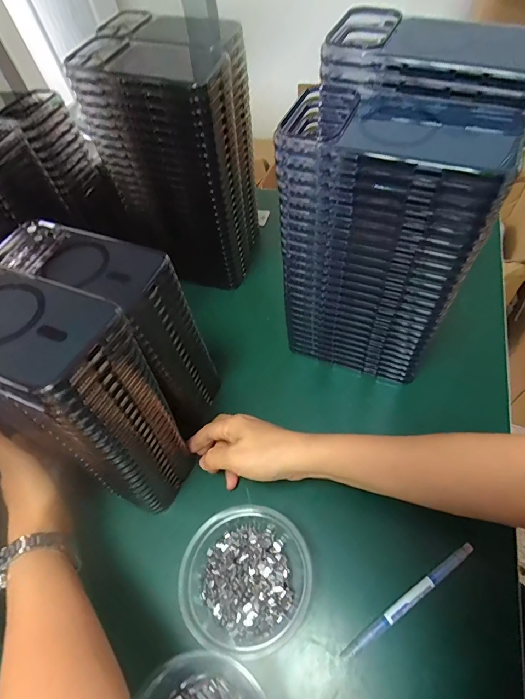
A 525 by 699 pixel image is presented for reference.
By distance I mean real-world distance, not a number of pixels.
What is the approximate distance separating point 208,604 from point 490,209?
38.5 centimetres

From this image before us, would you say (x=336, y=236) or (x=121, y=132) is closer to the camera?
(x=336, y=236)

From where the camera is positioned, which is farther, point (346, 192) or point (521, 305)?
point (521, 305)

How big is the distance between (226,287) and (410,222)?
34.6cm

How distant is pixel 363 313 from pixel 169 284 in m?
0.19

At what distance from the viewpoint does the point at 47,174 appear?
48.3 centimetres

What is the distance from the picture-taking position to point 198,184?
17.37 inches

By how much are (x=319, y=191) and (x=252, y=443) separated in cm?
22.2

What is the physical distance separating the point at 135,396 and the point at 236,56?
0.40m

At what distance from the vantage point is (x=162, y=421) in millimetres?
348

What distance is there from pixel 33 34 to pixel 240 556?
5.804 ft

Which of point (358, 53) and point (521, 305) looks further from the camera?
point (521, 305)

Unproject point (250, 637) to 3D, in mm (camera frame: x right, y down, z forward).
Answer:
(-10, 242, 309)

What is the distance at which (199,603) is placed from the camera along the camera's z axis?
1.081 feet

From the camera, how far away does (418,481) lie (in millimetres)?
316

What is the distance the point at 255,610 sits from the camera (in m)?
0.32

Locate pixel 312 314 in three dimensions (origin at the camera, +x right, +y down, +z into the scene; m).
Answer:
(0.057, -0.039, 0.422)

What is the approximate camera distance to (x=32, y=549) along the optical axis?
30.1 cm

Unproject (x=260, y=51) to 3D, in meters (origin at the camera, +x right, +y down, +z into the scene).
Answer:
(-0.005, -0.941, 1.223)

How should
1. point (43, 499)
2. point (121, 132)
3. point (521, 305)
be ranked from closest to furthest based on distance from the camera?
point (43, 499) < point (121, 132) < point (521, 305)

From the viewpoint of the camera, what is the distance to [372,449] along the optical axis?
0.33 meters

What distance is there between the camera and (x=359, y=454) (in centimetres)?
32.5

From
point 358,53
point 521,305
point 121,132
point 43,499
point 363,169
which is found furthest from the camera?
point 521,305
